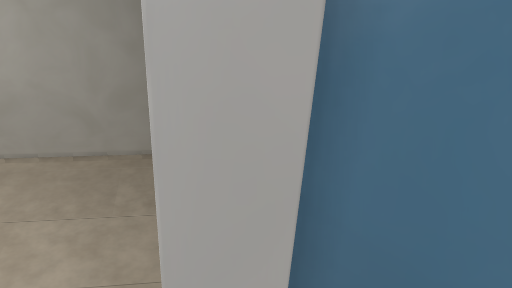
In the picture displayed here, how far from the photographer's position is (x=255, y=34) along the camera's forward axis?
0.146 m

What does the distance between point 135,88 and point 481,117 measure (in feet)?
10.848

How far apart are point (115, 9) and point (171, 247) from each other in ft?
10.353

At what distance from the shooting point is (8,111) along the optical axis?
3.286 m

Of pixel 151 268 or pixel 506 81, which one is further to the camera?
pixel 151 268

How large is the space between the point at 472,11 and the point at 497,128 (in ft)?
0.235

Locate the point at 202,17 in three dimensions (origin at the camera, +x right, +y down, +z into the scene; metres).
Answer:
(-0.017, -0.041, 0.141)

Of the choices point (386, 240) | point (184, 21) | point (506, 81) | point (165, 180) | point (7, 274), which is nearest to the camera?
point (184, 21)

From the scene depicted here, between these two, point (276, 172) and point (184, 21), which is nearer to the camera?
point (184, 21)

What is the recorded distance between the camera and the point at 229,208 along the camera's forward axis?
181 millimetres

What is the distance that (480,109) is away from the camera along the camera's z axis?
23.0 centimetres

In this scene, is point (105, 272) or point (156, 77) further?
point (105, 272)

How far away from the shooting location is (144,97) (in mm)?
3391

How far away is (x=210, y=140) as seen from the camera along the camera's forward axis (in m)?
0.164

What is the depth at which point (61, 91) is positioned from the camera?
3269 mm

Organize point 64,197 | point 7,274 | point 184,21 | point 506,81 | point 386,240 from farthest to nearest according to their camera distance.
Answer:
point 64,197, point 7,274, point 386,240, point 506,81, point 184,21

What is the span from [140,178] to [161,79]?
3316 mm

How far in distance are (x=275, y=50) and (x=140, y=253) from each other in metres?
2.701

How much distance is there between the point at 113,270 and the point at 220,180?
259.5 centimetres

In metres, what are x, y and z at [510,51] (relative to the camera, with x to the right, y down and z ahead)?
(0.125, -0.046, 0.215)

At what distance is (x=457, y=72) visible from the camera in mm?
217

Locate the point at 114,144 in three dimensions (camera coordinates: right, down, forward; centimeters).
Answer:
(-115.1, 0.4, 355.5)

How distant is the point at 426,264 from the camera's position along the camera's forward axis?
0.286 meters
